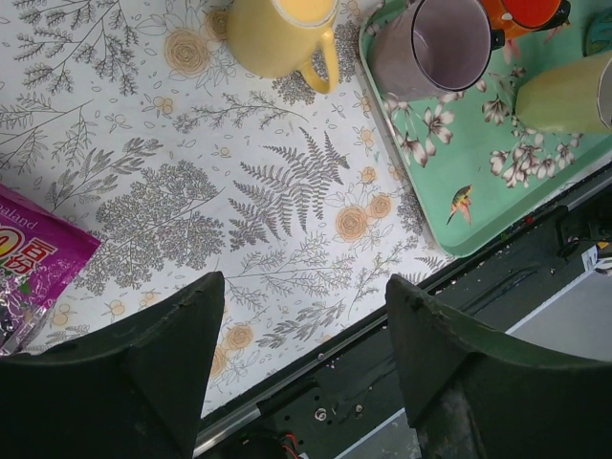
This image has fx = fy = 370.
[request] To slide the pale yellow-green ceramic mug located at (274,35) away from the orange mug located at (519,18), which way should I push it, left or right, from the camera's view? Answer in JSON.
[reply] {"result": "left"}
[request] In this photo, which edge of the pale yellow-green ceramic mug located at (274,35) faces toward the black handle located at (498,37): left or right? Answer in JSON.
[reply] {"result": "right"}
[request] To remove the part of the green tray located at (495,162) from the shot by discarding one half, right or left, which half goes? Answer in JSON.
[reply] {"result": "right"}
